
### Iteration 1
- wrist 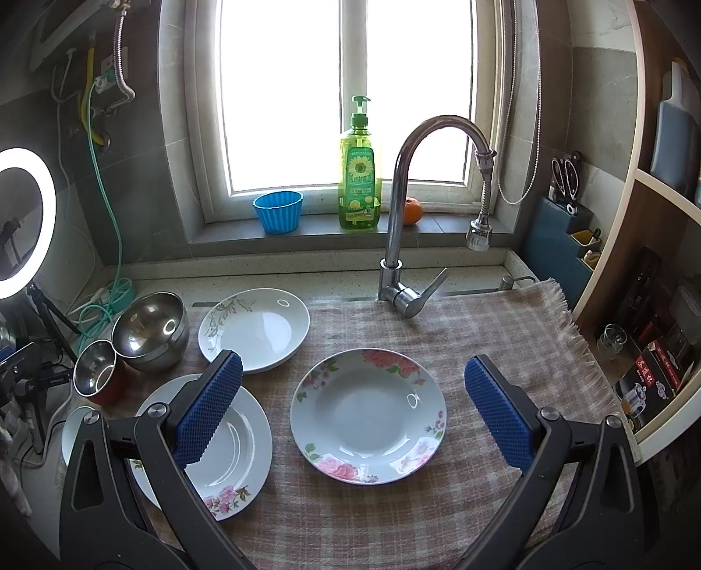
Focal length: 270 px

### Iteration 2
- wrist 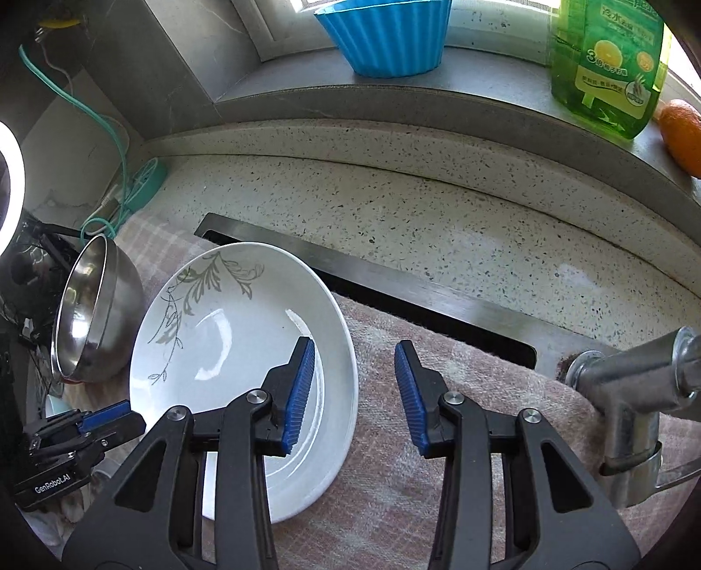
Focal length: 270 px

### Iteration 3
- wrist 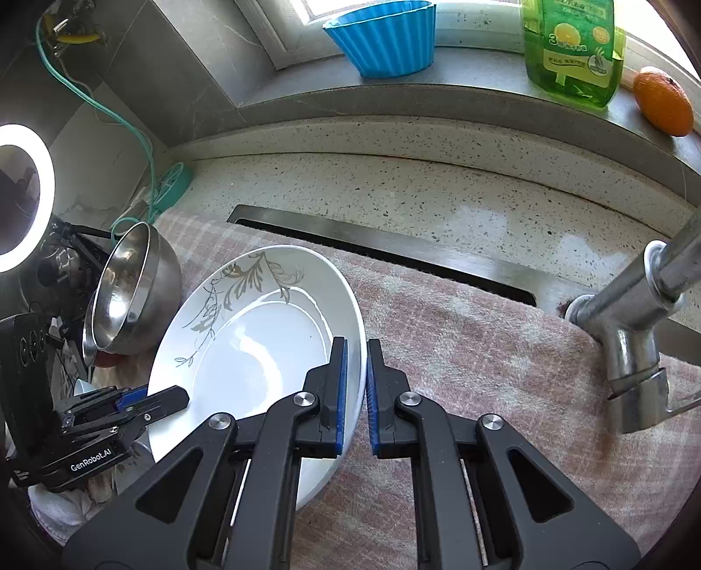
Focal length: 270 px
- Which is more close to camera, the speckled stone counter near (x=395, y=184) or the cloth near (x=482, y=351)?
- the cloth
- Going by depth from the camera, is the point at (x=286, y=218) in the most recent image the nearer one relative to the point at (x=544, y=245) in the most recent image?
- no
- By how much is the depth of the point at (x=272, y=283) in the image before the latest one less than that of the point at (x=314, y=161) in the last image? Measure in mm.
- 150 millimetres
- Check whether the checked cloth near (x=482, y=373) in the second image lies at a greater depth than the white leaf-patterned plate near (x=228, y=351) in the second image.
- no
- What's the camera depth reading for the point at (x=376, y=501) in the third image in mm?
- 122 millimetres
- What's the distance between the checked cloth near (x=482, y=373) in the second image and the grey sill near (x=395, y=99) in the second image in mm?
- 203 millimetres
